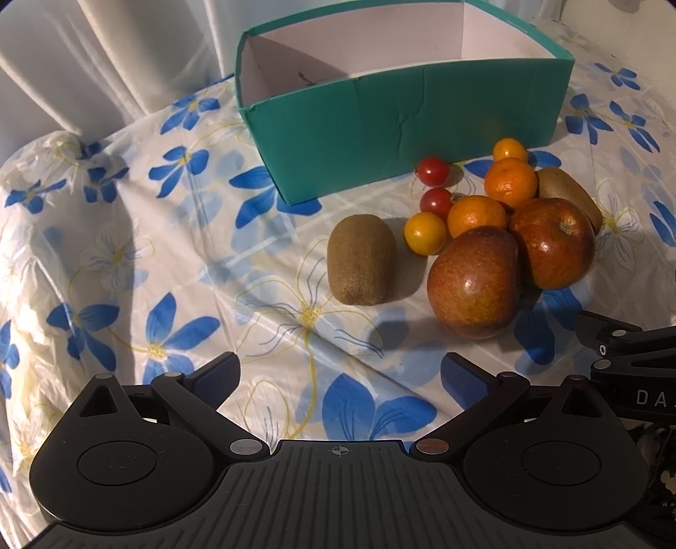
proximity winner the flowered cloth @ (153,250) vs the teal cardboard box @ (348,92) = the teal cardboard box
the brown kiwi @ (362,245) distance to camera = 8 inches
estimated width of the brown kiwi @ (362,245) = 2 inches
